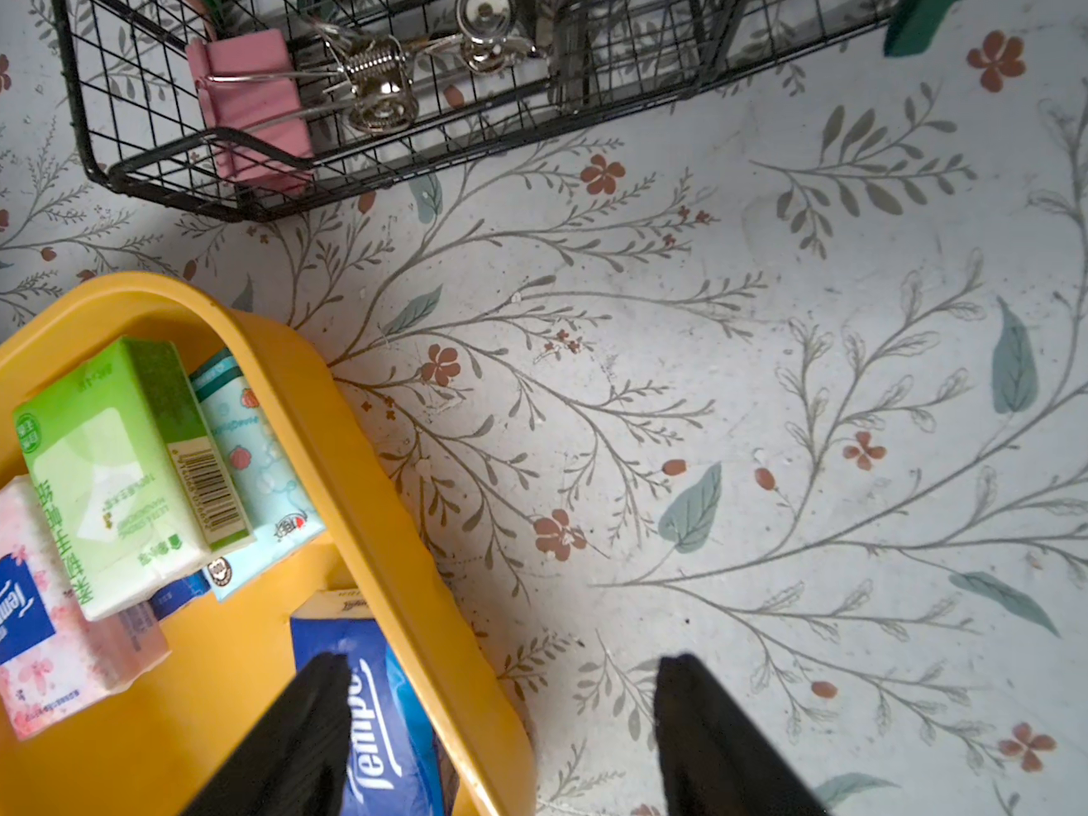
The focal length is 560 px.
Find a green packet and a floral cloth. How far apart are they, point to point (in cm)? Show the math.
Green packet: pixel (139, 501), depth ~ 18.0 cm
Floral cloth: pixel (833, 377), depth ~ 19.8 cm
Offset in the image plane ~ 23.8 cm
Depth offset = 19.8 - 18.0 = 1.8 cm
Total distance = sqrt(offset in the image plane**2 + depth offset**2) = sqrt(23.8**2 + 1.8**2) = 23.9 cm
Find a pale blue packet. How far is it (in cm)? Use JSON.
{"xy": [282, 514], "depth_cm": 20.6}
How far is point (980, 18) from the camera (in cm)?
18.5
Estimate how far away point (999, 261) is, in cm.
18.7
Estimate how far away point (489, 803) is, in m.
0.156
